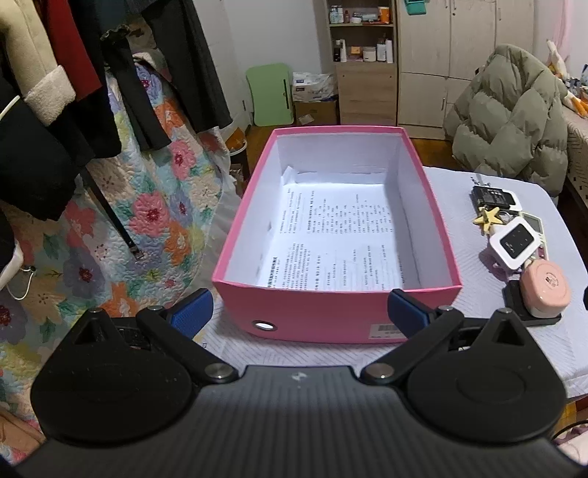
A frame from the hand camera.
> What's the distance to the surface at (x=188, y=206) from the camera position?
Approx. 1.060 m.
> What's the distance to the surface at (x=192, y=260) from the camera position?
Approx. 1.020 m.
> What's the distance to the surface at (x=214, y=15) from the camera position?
Approx. 1.553 m.
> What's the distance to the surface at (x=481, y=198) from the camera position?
Approx. 0.373 m.
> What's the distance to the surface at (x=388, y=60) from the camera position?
Approx. 1.643 m.
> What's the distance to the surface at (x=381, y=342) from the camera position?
Approx. 0.255 m.
